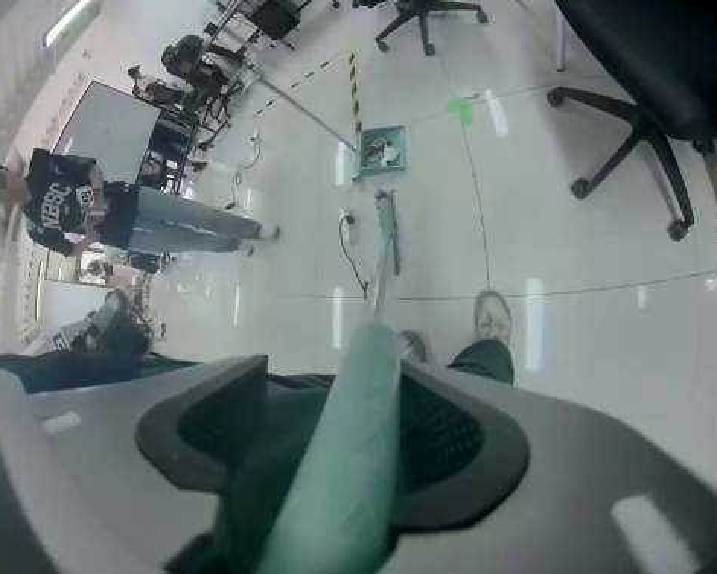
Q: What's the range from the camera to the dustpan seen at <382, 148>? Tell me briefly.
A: The dustpan seen at <382, 148> sits about 99 centimeters away.
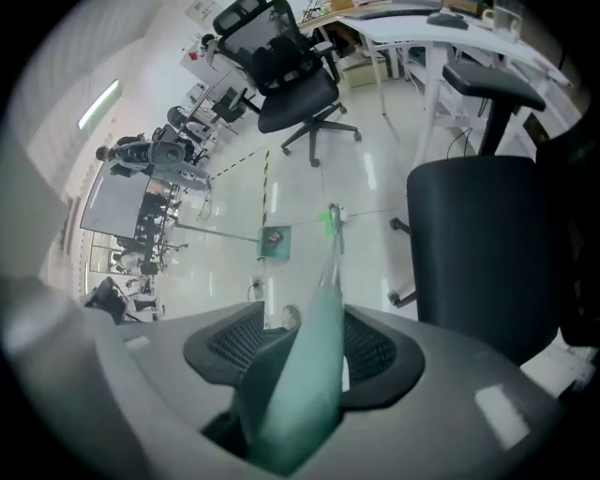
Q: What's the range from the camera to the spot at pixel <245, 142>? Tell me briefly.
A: The spot at pixel <245, 142> sits about 166 centimeters away.
